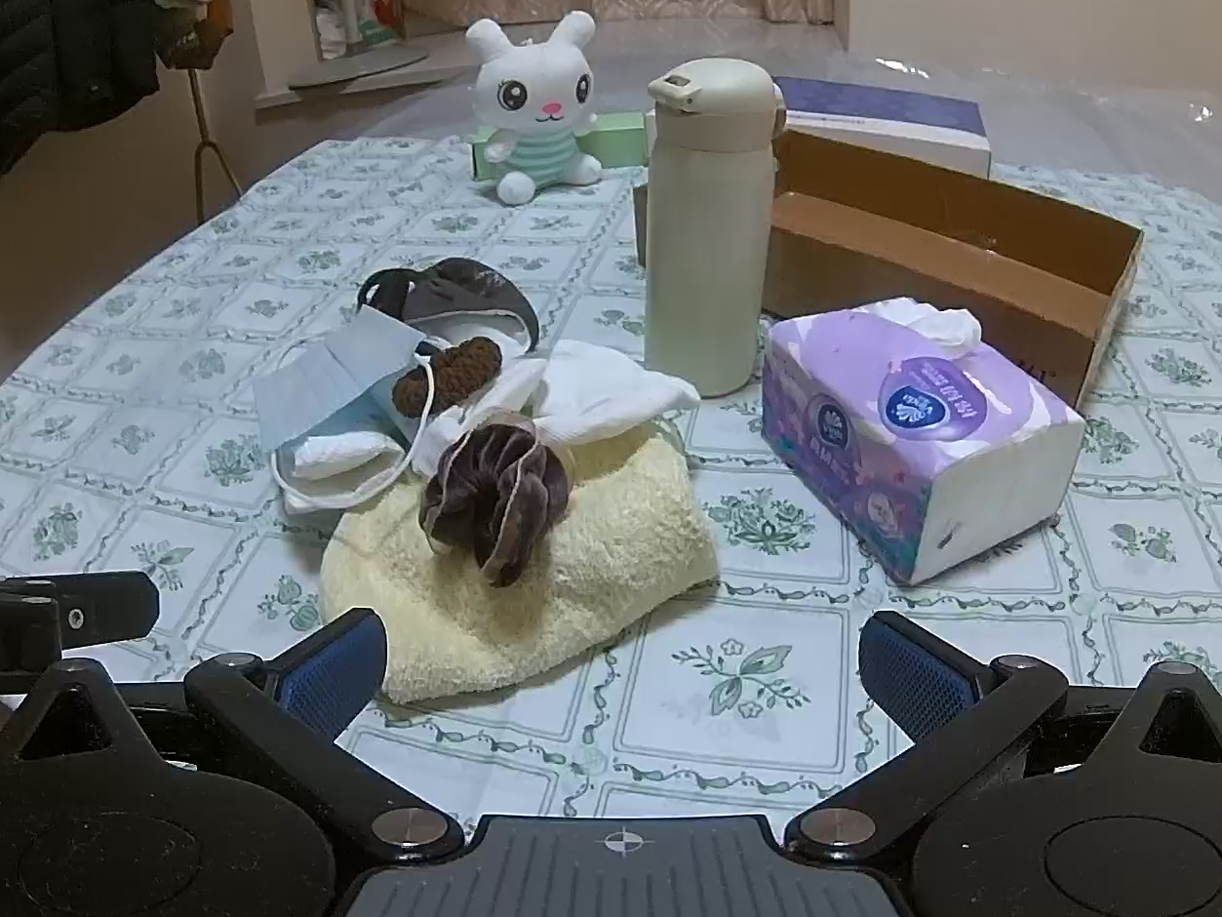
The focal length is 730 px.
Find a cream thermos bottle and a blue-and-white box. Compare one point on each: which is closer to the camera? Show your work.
Cream thermos bottle: pixel (719, 107), depth ≈ 31.9 cm
Blue-and-white box: pixel (919, 125), depth ≈ 65.5 cm
Comparison: 31.9 < 65.5
Answer: cream thermos bottle
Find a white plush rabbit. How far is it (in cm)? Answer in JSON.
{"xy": [534, 90], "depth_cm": 61.8}
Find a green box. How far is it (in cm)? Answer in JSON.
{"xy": [615, 139], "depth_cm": 73.1}
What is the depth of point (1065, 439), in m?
0.275
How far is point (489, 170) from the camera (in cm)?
74.4
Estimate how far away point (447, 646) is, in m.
0.265
